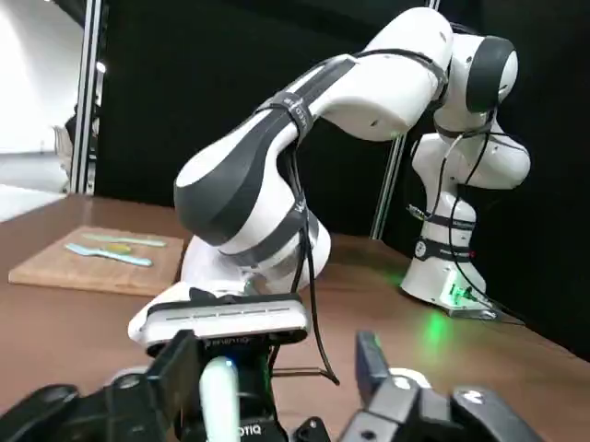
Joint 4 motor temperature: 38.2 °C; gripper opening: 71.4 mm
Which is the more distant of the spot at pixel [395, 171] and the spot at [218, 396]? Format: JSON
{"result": "spot at pixel [395, 171]"}
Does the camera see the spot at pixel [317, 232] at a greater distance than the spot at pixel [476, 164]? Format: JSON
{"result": false}
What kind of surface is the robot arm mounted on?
A brown tabletop
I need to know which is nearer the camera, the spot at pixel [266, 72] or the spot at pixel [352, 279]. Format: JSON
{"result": "spot at pixel [352, 279]"}
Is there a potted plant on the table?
No, there is no potted plant on the table.
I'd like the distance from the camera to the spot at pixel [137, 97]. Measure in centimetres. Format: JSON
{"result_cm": 107.5}
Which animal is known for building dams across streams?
Beavers are known for building dams across streams.
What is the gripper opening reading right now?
The gripper opening reads 71.4 mm.
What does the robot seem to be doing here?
Handling utensils at a table
